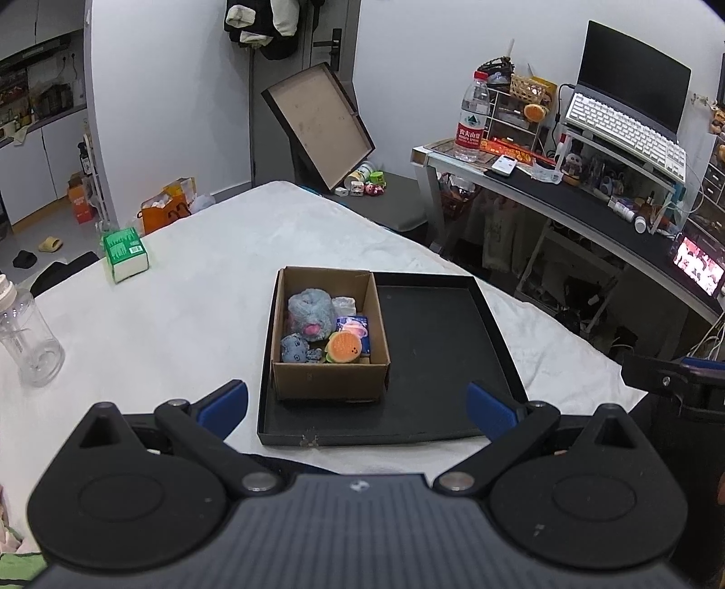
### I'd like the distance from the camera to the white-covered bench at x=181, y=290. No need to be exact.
approx. 650 mm

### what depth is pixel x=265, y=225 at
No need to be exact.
approx. 858 mm

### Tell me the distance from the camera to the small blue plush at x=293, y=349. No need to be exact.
approx. 497 mm

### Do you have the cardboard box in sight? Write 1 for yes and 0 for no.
1

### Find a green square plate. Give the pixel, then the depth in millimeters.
not found

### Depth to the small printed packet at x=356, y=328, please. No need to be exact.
approx. 552 mm

